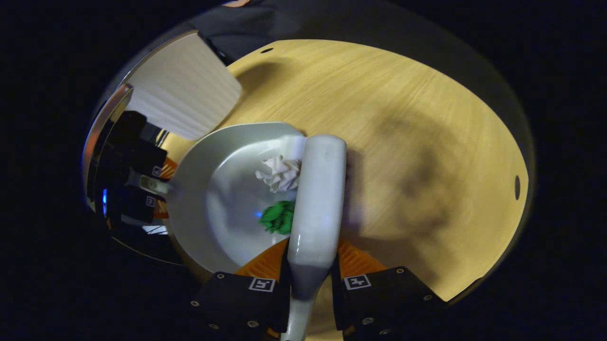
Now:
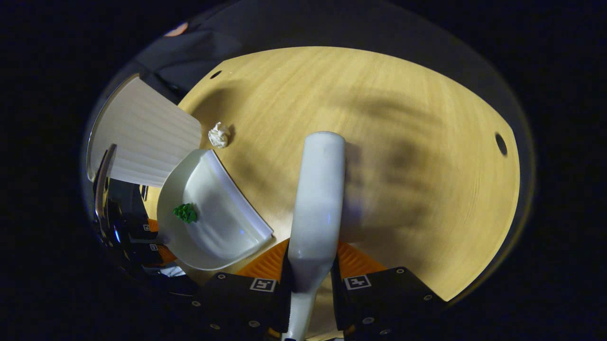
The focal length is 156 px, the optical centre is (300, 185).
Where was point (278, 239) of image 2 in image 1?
hidden
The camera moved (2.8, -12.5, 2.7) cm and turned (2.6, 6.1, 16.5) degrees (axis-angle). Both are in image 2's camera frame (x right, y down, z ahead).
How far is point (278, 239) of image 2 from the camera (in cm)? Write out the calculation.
Match in image 1: hidden, so can't triangulate
Estimated depth ≈ 17.5 cm
